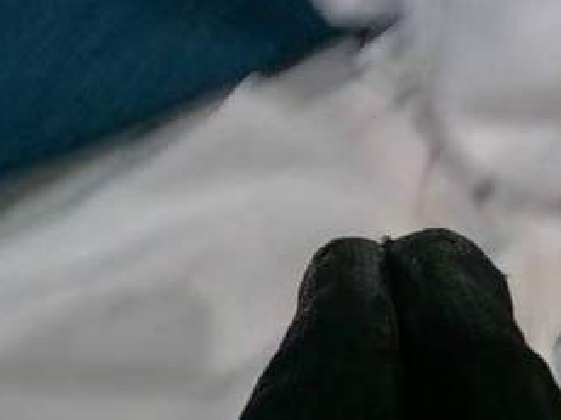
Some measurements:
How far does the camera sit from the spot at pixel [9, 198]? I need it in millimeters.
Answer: 159
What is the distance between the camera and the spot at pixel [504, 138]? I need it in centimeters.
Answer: 15.6
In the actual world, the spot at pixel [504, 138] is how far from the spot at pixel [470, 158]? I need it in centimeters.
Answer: 1.2
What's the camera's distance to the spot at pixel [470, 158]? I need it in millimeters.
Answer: 166
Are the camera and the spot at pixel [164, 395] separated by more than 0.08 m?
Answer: yes
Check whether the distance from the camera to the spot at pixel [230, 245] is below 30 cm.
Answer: yes
